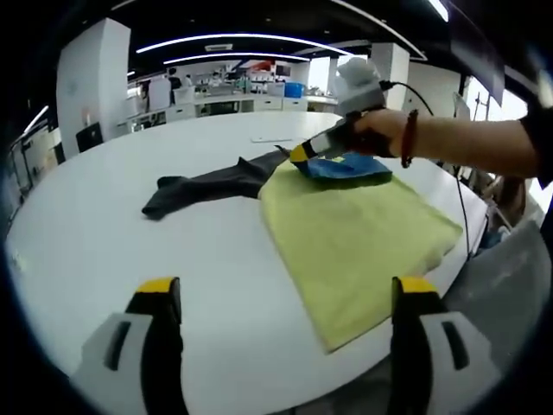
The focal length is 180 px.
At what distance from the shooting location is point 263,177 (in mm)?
350

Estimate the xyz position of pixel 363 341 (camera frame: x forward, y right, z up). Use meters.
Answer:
(0.128, 0.078, -0.136)

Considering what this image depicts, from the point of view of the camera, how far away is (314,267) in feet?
0.665

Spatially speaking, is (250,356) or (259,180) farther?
(259,180)

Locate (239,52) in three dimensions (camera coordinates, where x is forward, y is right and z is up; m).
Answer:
(4.616, -1.548, 5.268)

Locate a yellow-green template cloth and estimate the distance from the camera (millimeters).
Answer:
(354, 238), 242 millimeters

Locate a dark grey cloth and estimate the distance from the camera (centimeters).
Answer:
(207, 183), 29.2 centimeters

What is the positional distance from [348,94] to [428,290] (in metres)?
0.222

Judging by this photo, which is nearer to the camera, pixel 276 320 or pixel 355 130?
pixel 276 320

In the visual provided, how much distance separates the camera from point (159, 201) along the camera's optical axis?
259 mm

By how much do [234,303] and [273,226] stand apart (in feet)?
0.401

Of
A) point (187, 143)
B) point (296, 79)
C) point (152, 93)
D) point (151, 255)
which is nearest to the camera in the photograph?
point (151, 255)

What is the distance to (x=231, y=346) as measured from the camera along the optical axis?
0.123m

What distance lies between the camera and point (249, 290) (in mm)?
175

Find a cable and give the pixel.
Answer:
(463, 207)

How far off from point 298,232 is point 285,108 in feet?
8.261

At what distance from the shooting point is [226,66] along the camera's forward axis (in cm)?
469.0

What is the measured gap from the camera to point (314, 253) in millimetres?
219

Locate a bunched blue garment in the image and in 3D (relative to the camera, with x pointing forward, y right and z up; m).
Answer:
(346,168), at (0.408, 0.146, 0.082)

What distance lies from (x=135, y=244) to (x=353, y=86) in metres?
0.371

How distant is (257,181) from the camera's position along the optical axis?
0.338 meters

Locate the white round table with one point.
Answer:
(104,252)
